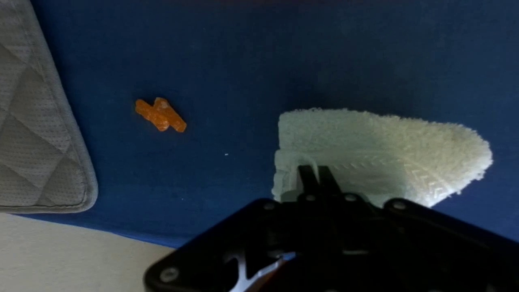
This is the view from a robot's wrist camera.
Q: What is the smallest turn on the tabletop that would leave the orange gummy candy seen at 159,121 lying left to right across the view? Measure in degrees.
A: 33°
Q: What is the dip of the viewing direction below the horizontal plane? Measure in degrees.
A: 64°
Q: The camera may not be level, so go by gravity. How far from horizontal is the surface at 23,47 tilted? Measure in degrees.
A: 3°
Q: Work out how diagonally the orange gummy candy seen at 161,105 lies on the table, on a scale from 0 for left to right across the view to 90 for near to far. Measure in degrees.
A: 46°
